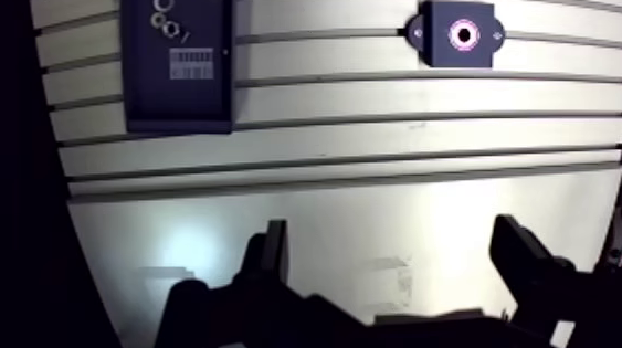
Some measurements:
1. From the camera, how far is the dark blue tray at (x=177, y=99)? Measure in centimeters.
I'd say 46.4cm.
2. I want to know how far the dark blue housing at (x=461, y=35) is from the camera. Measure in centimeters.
The dark blue housing at (x=461, y=35) sits about 42.6cm away.
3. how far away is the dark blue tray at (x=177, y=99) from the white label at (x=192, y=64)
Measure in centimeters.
I get 4.5cm.
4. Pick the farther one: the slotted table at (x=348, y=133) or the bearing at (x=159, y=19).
the slotted table
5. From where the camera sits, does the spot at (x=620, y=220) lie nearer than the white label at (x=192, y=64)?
No
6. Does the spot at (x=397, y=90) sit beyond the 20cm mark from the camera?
Yes
